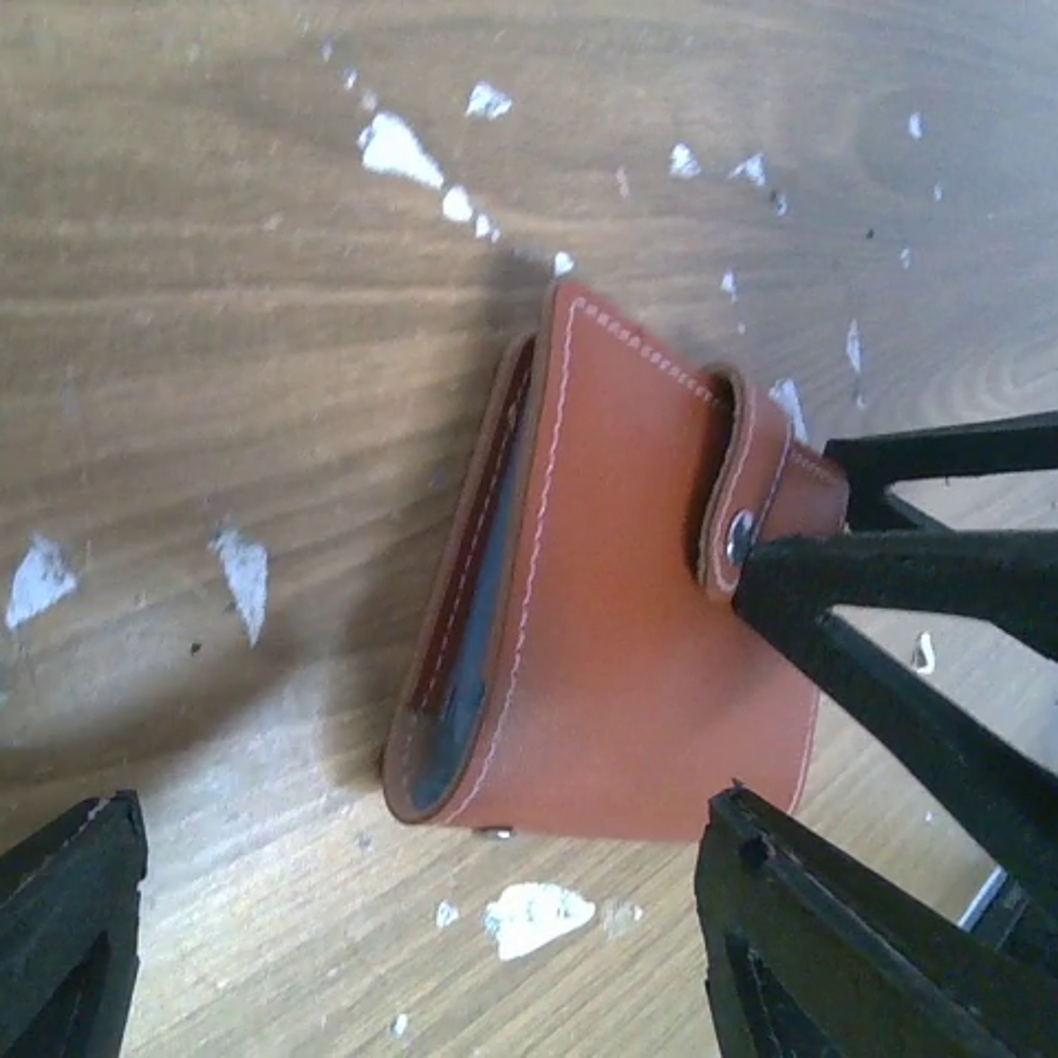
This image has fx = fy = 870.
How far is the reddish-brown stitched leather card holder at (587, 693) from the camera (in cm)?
14.4
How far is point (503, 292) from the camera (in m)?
0.128
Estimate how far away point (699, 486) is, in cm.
14.8
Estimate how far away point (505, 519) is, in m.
0.125
